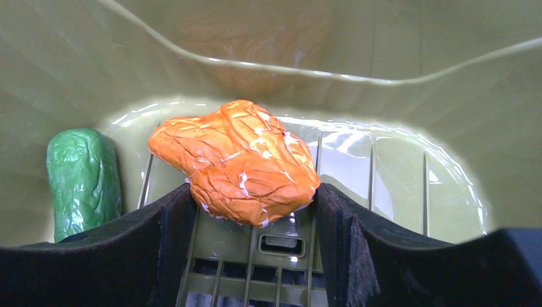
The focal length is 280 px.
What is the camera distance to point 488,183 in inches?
5.79

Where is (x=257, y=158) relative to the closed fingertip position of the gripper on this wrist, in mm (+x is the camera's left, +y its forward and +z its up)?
(-2, -32, 16)

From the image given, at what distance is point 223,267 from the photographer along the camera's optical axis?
148mm

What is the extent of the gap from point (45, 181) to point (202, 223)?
0.08 m

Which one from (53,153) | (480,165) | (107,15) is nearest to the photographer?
(107,15)

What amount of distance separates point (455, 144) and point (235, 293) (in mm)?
148

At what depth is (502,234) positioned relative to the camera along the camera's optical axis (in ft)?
0.12

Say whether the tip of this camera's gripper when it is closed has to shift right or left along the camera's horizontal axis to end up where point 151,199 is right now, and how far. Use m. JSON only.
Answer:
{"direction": "left", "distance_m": 0.058}

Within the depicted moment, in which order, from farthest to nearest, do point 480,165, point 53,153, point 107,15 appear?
point 480,165 → point 53,153 → point 107,15

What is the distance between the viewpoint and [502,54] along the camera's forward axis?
0.360 ft

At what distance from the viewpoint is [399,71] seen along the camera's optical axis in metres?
0.12

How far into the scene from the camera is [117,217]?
5.42 inches

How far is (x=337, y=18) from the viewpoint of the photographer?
10.0cm

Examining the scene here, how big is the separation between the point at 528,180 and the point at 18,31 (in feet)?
0.72

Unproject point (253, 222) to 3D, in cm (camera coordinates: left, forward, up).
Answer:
(0.8, 11.7, -2.8)

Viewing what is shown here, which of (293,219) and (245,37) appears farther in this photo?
(293,219)

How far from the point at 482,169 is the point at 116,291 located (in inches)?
6.94

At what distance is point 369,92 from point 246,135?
0.07 metres

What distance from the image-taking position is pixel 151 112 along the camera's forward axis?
0.524 ft

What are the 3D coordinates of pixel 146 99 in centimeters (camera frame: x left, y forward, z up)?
(7.0, 15.5, 3.2)

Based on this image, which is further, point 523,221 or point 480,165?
point 480,165

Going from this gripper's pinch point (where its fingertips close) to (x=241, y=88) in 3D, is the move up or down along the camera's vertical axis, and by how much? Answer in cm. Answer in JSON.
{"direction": "up", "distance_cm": 5.3}

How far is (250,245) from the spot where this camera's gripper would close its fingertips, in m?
0.03

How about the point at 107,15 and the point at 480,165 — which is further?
the point at 480,165

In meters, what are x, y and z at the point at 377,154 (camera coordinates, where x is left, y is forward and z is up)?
(-0.062, 0.162, 0.001)

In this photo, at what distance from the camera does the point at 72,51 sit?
116 mm

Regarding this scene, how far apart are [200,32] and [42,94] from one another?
0.08m
